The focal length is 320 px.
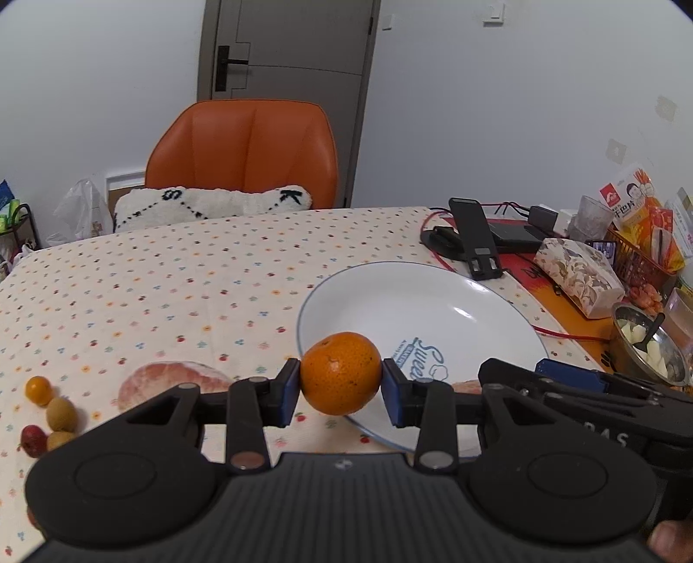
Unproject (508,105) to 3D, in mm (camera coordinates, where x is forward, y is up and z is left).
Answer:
(799, 583, -527)

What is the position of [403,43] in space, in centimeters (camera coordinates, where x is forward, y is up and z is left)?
(115.4, 114.0, -28.5)

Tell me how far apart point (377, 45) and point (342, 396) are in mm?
1794

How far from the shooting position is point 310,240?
412mm

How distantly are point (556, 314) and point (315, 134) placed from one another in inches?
23.09

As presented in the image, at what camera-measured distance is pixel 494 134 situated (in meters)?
0.886

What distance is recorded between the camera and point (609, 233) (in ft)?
1.615

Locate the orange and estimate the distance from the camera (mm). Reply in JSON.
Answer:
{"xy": [340, 373], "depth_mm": 131}

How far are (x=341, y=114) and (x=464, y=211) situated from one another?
1.431 m

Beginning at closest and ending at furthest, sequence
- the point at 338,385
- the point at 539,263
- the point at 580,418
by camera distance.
the point at 580,418, the point at 338,385, the point at 539,263

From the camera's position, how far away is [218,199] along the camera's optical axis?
0.642m

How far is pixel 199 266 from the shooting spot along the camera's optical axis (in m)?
0.333

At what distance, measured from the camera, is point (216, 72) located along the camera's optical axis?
1.168 metres

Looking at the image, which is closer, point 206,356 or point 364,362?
point 364,362

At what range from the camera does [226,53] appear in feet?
3.689

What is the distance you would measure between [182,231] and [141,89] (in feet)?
4.222

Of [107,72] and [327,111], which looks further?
[327,111]

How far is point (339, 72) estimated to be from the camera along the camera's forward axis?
140.0 centimetres
